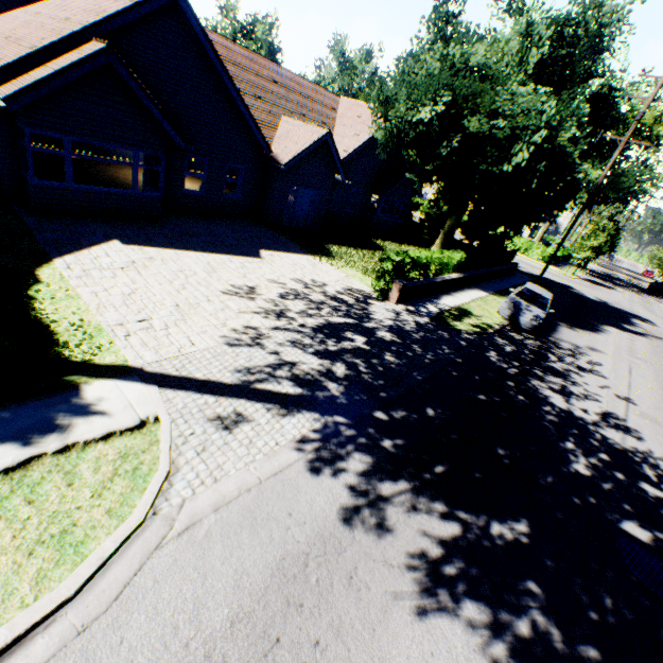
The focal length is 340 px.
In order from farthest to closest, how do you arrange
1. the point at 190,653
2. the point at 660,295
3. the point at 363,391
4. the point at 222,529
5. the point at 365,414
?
the point at 660,295 > the point at 363,391 > the point at 365,414 > the point at 222,529 > the point at 190,653

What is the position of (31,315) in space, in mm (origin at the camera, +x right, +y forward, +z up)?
(-6261, 7126, 333)

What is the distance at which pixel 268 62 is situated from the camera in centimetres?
2011

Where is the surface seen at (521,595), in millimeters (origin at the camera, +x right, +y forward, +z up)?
(2818, 5025, -3920)

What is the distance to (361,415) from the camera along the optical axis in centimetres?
742

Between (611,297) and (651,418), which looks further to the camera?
(611,297)

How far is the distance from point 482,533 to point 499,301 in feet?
51.2

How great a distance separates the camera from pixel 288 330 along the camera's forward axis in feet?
31.7

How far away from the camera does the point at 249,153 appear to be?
55.4ft

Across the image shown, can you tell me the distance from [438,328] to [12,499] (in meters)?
12.1

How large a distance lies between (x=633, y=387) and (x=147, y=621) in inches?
692

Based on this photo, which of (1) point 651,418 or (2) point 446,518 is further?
(1) point 651,418

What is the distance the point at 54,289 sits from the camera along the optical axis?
8.13 metres

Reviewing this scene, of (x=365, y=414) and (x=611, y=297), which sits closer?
(x=365, y=414)

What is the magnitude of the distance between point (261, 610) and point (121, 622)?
1.45 metres

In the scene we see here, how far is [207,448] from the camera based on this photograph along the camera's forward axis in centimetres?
560

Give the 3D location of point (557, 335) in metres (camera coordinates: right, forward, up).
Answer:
(11.34, 16.96, -0.21)

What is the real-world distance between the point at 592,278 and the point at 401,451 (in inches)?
1921

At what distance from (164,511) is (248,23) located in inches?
3897

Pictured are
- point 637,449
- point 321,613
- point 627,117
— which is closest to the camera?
point 321,613

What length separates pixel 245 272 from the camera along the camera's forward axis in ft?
40.4

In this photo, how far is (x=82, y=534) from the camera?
4.04 m

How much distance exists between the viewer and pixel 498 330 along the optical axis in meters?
14.8
